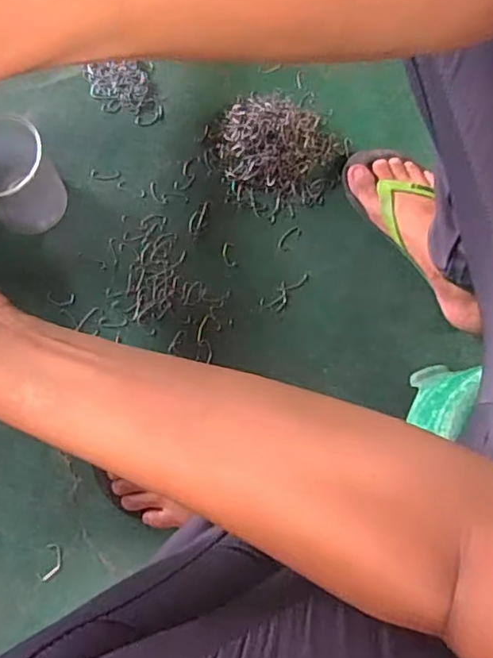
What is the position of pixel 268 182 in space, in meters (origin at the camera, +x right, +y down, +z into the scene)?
(0.025, -0.198, 0.734)

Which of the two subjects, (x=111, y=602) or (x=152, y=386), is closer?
(x=152, y=386)

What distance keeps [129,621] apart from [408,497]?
0.492 feet

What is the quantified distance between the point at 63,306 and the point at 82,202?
14.3 cm

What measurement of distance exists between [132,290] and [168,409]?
0.456m

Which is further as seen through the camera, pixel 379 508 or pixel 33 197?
pixel 33 197

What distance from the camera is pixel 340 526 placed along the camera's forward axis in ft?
0.878

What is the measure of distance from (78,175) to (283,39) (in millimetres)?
525

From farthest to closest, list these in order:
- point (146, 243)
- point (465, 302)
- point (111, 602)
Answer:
point (146, 243) → point (465, 302) → point (111, 602)

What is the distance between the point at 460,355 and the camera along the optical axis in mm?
705

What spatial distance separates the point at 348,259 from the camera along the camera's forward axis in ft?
2.392

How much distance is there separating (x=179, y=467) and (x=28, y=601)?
1.511 ft

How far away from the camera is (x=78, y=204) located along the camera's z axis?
27.91 inches

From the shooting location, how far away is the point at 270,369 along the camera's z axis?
0.692 m

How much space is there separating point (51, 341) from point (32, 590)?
47.0 centimetres

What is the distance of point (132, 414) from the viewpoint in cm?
26.1

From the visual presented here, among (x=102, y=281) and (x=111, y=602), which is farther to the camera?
(x=102, y=281)

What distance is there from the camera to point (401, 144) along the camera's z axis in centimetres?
76.1

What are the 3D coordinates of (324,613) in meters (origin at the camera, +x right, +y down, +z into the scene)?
(0.033, 0.129, 0.286)

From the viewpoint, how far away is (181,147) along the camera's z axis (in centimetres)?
74.5

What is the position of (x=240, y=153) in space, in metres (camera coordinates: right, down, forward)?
(-0.011, -0.239, 0.730)

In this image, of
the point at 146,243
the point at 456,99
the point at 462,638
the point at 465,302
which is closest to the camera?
the point at 462,638

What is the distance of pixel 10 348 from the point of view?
246 mm
